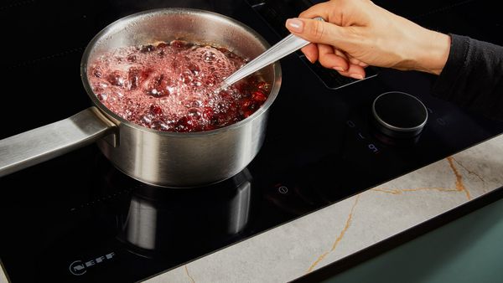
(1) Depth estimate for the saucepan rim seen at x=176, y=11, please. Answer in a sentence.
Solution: The distance between the lens and the saucepan rim seen at x=176, y=11 is 78.1 centimeters.
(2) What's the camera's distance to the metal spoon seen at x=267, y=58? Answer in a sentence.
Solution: As far as I can tell, the metal spoon seen at x=267, y=58 is 75.0 centimeters from the camera.
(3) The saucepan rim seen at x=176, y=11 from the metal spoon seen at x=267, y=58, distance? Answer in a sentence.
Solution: As the crow flies, the saucepan rim seen at x=176, y=11 to the metal spoon seen at x=267, y=58 is 9.1 centimeters.
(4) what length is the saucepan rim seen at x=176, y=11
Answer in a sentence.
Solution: The real-world length of the saucepan rim seen at x=176, y=11 comes to approximately 15.6 centimeters.
